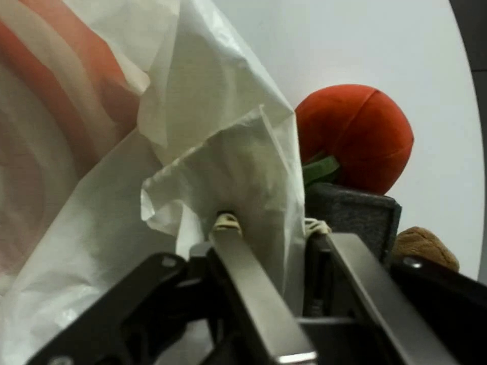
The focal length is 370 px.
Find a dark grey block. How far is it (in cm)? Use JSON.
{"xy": [351, 213], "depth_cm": 20.4}
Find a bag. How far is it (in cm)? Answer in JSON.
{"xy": [100, 243], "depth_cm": 21.7}
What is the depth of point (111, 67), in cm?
21.6
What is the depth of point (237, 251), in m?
0.123
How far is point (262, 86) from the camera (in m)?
0.142
